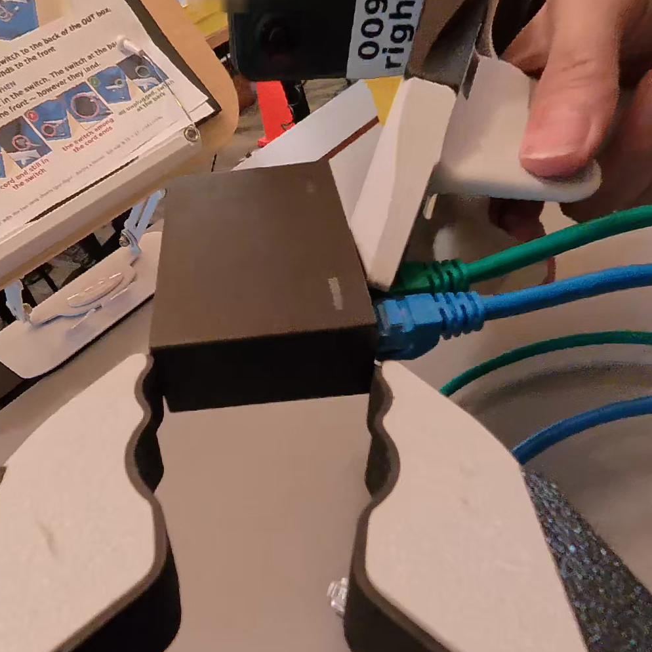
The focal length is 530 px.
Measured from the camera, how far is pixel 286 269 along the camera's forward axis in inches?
5.40

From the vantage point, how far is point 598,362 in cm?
24.5

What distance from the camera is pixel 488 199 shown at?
0.660 ft

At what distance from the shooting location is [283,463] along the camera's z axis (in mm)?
249

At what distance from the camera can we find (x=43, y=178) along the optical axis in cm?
37.6

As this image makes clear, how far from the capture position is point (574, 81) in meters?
0.162

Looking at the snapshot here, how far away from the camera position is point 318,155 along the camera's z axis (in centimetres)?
64.1

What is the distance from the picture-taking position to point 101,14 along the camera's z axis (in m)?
0.432

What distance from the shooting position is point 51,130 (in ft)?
1.277
